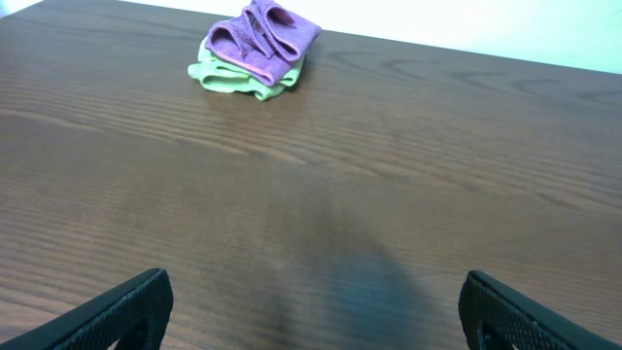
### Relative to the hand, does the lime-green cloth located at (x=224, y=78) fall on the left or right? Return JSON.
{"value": "left"}

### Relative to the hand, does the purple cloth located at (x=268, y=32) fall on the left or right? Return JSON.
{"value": "left"}

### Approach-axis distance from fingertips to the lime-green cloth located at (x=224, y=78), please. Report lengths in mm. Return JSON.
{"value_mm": 319}

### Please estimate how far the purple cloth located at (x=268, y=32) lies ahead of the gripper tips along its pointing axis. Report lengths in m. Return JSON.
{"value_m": 0.320}

